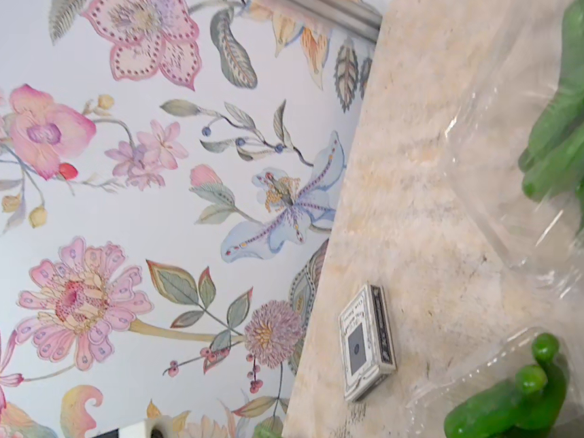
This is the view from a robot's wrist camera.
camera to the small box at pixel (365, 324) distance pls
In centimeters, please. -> around 43.0 centimeters
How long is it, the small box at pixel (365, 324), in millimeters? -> around 91 millimeters
